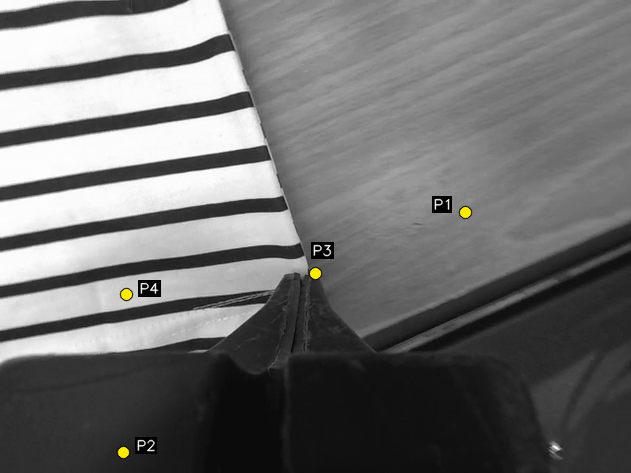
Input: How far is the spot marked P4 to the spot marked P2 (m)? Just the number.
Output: 0.138
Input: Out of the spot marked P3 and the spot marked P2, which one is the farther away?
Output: spot marked P3
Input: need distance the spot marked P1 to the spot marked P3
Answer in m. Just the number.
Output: 0.069
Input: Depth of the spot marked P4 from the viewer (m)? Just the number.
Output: 0.153
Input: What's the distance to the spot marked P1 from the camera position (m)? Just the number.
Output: 0.164
